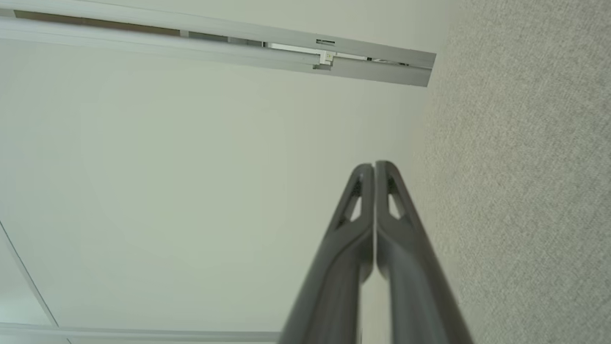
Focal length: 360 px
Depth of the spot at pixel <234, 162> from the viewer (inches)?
34.0 inches

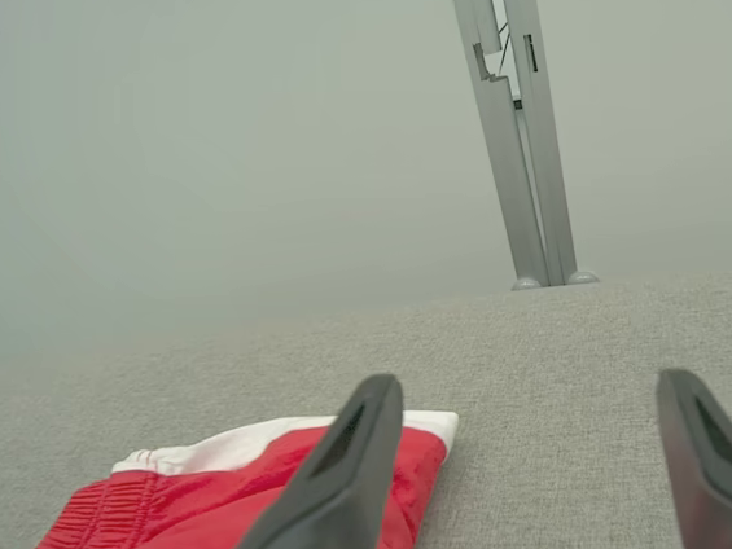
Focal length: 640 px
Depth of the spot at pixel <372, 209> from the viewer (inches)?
31.0 inches

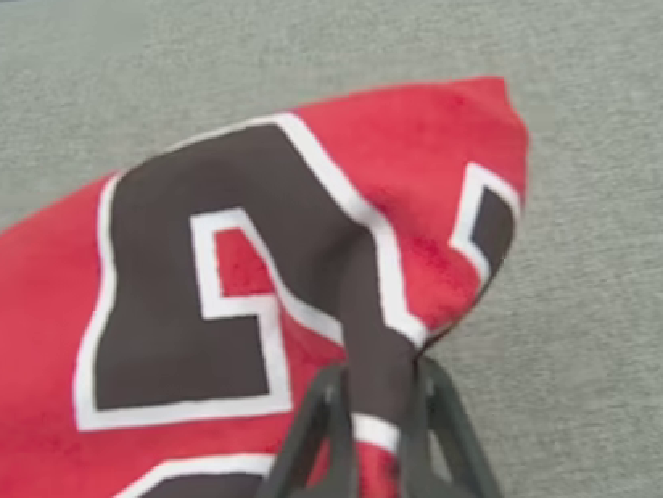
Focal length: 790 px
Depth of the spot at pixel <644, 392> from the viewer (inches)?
6.5 inches

